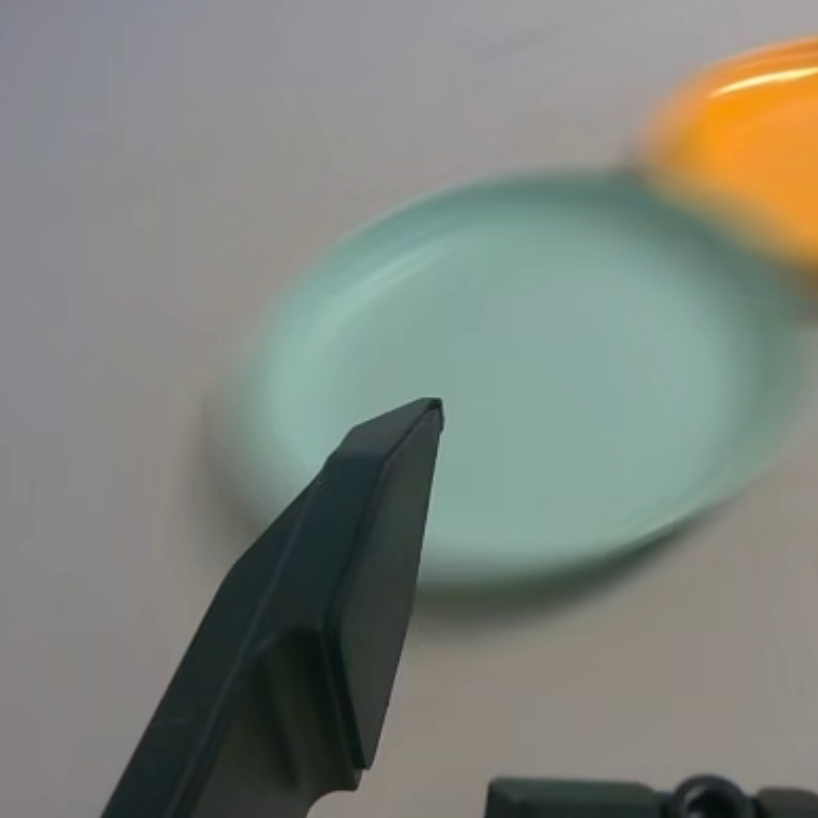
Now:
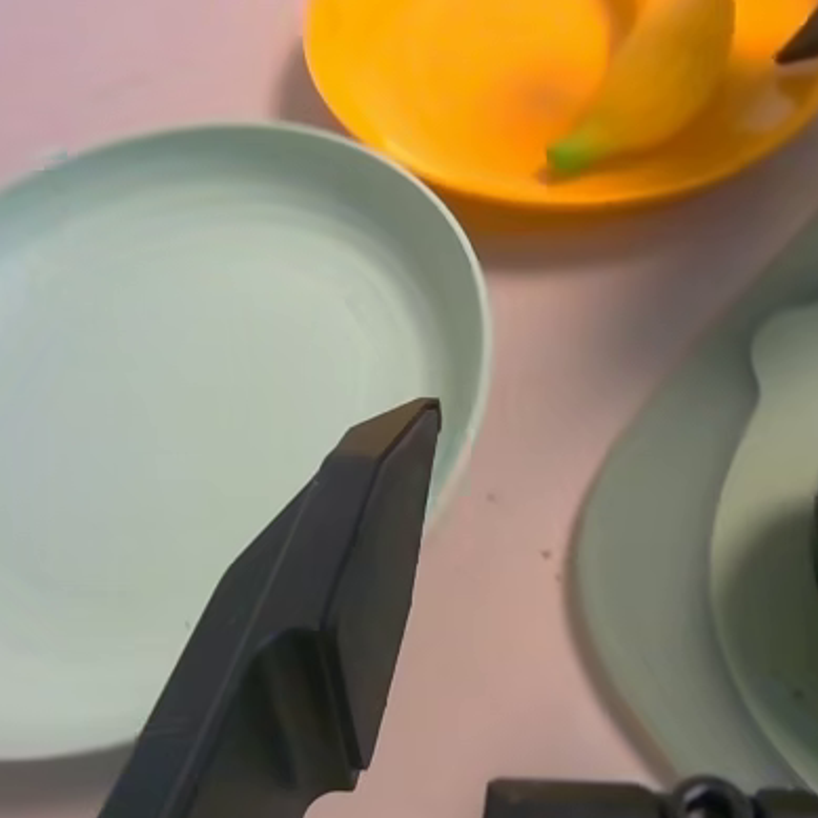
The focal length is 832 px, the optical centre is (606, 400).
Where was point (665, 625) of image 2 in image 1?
out of view
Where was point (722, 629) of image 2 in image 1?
out of view
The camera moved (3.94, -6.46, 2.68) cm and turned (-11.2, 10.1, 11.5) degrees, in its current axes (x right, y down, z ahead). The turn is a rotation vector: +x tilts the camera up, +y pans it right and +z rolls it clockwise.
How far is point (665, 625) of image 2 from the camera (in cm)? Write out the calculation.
Same point in image 1: out of view, so can't triangulate
Depth by eye ~ 20.3 cm
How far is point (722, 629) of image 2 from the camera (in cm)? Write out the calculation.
Same point in image 1: out of view, so can't triangulate
Depth by eye ~ 20.2 cm
